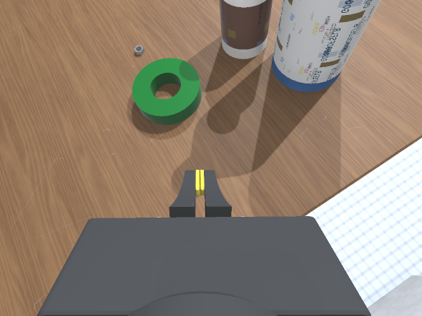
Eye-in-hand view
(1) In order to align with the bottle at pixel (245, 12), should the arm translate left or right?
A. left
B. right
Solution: B.
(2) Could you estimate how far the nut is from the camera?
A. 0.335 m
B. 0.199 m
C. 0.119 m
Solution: A.
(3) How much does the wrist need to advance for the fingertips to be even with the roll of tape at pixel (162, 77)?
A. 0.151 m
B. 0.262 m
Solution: A.
